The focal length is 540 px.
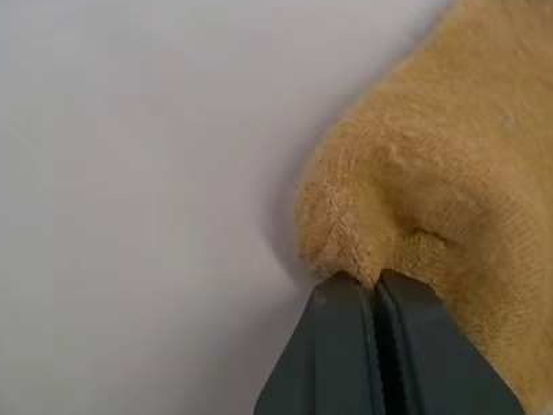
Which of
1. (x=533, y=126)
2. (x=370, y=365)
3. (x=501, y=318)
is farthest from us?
(x=533, y=126)

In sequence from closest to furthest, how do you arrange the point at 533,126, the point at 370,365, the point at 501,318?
the point at 370,365
the point at 501,318
the point at 533,126

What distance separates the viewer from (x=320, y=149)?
104 mm

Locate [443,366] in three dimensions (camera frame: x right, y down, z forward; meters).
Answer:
(0.021, 0.020, 0.066)

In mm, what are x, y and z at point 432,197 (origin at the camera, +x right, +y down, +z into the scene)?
(29, -2, 98)

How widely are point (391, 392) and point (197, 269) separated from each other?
45mm

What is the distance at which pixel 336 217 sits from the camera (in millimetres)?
93

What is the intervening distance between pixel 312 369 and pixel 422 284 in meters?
0.02

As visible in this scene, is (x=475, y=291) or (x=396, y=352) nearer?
(x=396, y=352)

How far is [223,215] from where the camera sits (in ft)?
0.36

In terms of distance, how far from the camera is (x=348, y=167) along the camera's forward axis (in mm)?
98

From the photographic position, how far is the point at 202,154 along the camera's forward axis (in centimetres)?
11.7

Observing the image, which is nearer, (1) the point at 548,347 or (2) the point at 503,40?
(1) the point at 548,347

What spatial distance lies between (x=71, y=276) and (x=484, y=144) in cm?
8.3

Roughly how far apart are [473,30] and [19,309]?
122 mm

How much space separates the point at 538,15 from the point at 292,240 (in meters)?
0.10

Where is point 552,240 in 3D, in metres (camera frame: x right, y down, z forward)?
(0.053, 0.006, 0.100)

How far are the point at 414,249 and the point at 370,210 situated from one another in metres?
0.01

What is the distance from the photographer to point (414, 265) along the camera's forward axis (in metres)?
0.10

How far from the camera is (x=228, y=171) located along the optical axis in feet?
0.38

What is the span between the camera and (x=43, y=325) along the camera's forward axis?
91mm

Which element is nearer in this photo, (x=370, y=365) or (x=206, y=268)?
(x=370, y=365)

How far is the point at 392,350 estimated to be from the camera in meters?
0.07
